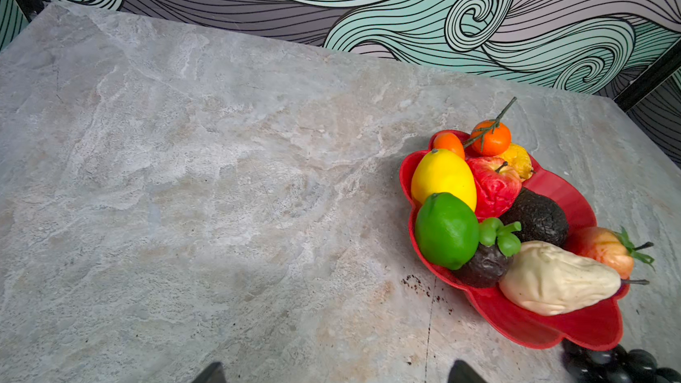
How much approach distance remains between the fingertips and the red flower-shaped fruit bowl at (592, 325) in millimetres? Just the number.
120
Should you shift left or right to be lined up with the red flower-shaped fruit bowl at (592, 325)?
right
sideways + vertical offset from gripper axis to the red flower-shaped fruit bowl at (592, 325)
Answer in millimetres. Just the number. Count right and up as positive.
[239, -112]
